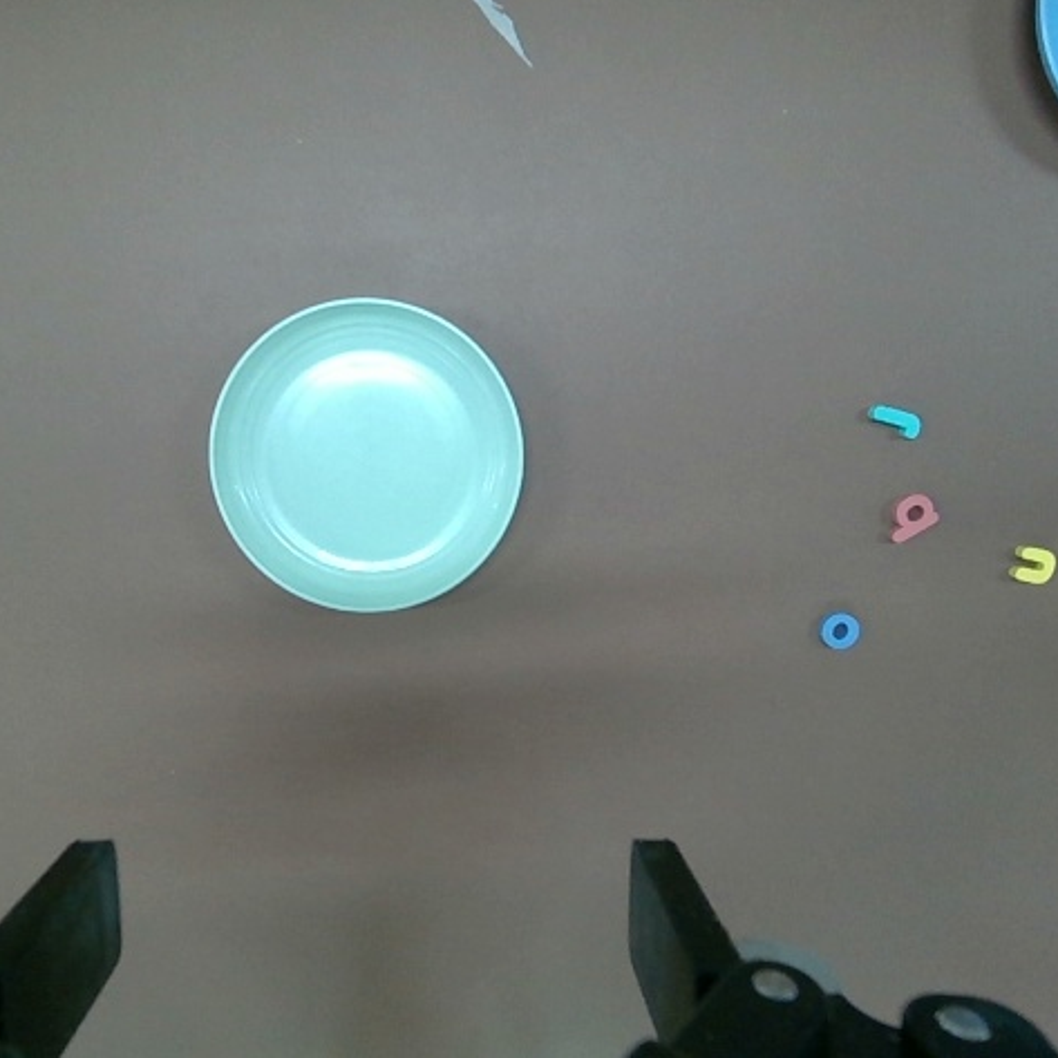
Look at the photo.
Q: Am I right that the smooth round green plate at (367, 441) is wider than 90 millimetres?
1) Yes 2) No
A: 1
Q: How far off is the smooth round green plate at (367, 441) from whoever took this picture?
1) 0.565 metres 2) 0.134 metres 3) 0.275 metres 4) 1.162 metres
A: 1
